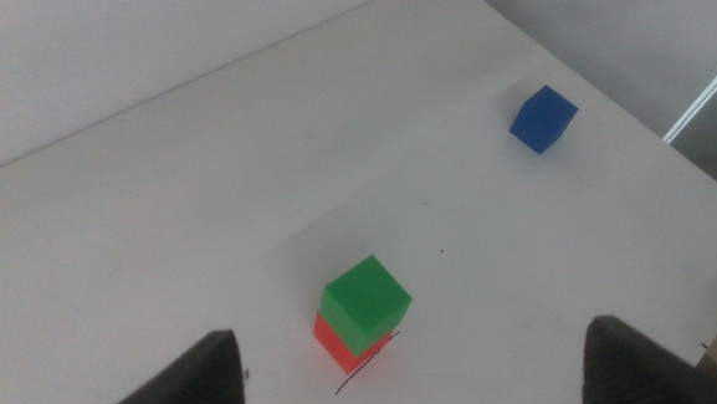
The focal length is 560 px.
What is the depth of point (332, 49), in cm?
74.3
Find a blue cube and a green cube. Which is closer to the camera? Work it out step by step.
Blue cube: at (548, 111), depth ~ 68.4 cm
Green cube: at (365, 302), depth ~ 43.6 cm
Compare the depths: 43.6 < 68.4
Answer: green cube
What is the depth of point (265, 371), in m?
0.496
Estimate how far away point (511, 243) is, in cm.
61.8
